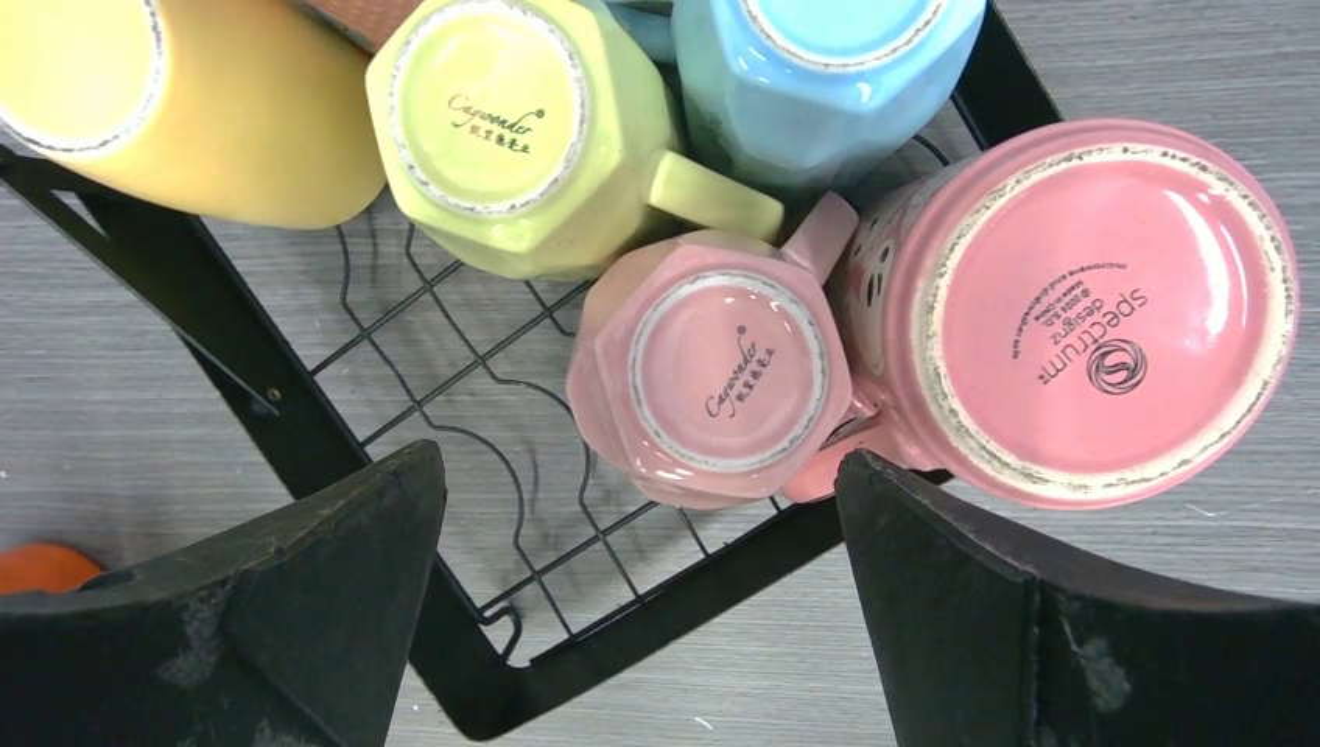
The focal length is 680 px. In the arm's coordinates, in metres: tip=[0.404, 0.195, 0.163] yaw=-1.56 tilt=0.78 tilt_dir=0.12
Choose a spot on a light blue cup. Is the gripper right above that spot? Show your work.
Light blue cup: pixel (817, 77)
Going straight down, the gripper lands at: (642, 455)
Error right in the picture ≈ 0.038 m
Error up in the picture ≈ 0.086 m
Picture right, in the arm's axes = (cos(yaw), sin(yaw)) = (cos(-1.56), sin(-1.56)) = (0.011, -1.000)
Picture up, in the arm's axes = (-sin(yaw), cos(yaw)) = (1.000, 0.011)
Move = error right × picture right + error up × picture up = 0.038 × (0.011, -1.000) + 0.086 × (1.000, 0.011) = (0.086, -0.037) m
Goal = tip + move = (0.404, 0.195) + (0.086, -0.037) = (0.490, 0.158) m
Distance to move = √(0.086² + (-0.037)²) = 0.094 m
Lined up (within 0.02 m)? 0.094 ≥ 0.02, so no
